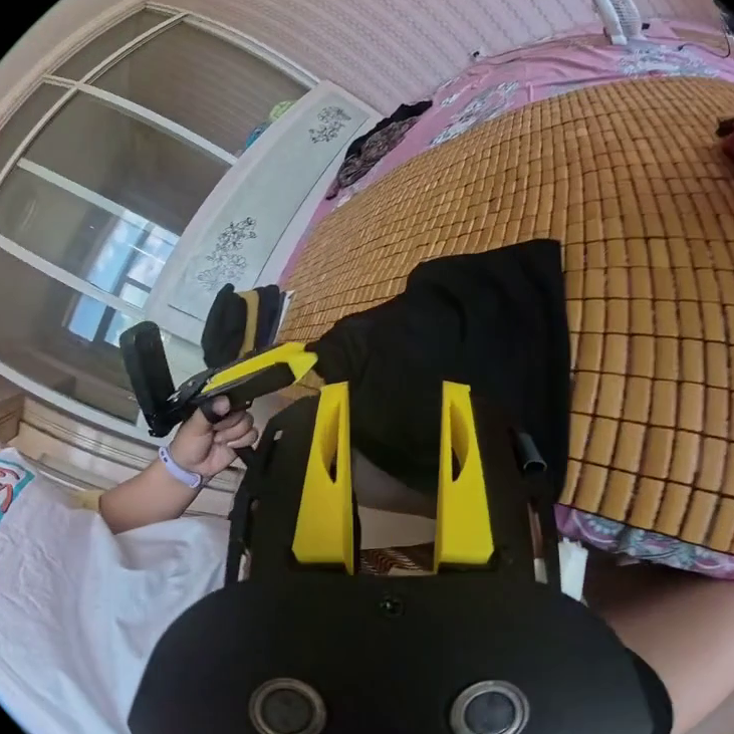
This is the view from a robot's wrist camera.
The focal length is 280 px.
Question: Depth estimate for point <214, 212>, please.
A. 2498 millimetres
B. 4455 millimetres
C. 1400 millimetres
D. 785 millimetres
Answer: C

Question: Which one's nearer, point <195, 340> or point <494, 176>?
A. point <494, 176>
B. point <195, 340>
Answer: A

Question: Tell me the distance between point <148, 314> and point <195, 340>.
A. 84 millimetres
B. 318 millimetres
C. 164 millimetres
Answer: B

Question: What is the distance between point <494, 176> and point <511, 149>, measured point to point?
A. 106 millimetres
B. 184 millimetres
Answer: A

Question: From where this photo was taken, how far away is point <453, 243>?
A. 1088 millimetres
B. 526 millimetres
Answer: B

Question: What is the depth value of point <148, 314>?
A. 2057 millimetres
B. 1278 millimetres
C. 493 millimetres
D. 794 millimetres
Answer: B

